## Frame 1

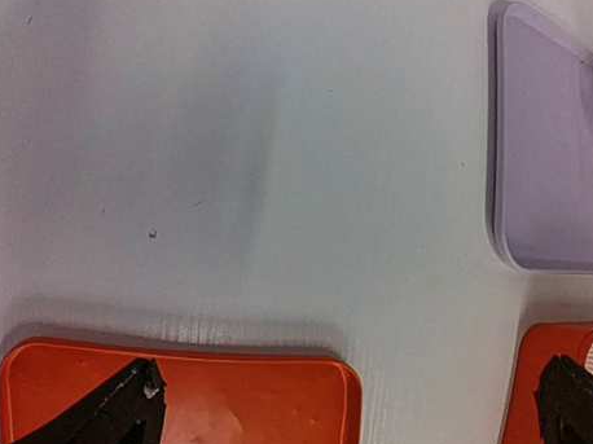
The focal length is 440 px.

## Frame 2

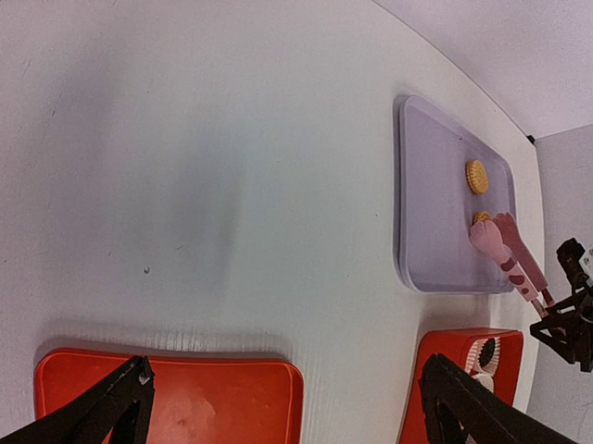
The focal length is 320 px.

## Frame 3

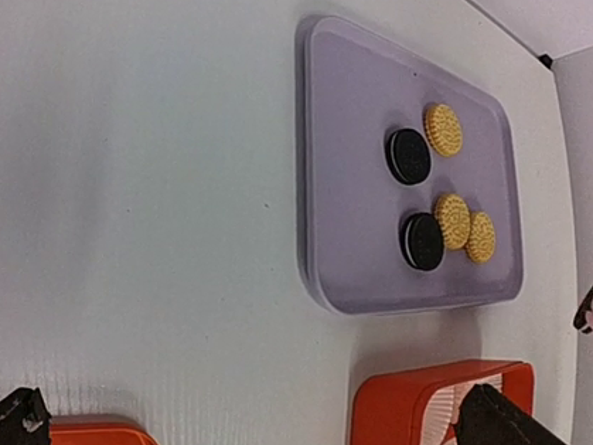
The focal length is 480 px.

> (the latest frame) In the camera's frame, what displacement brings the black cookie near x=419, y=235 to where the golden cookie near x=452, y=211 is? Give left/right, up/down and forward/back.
Right 4.1 cm, up 1.6 cm, forward 3.1 cm.
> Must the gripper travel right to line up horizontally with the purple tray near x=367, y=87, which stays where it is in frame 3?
Yes.
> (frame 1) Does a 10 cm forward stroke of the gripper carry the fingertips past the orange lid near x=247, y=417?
Yes.
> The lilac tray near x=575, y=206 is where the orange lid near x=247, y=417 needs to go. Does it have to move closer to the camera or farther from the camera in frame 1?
Farther.
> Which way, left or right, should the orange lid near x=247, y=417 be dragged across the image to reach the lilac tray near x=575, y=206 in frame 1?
Right.
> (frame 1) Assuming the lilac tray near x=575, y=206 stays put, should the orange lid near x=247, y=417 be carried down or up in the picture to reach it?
Up.
